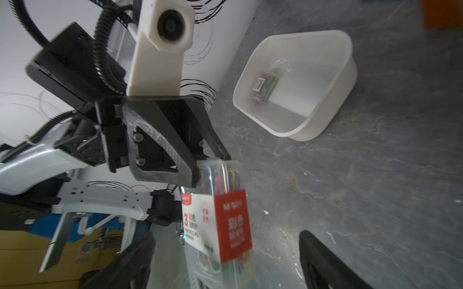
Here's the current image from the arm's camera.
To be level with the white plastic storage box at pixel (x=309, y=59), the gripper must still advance 30.1 centimeters.
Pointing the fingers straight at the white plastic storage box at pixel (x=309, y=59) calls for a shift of 16.4 centimeters to the right and 8.4 centimeters up.
